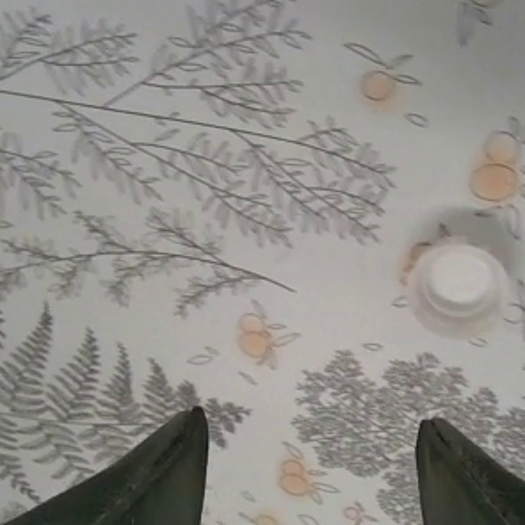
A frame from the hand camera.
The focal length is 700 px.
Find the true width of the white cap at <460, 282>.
1.2 inches
